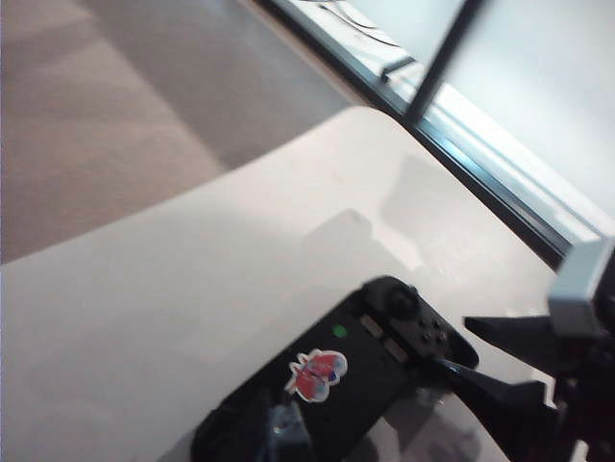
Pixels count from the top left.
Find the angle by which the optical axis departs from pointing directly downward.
Approximately 38°
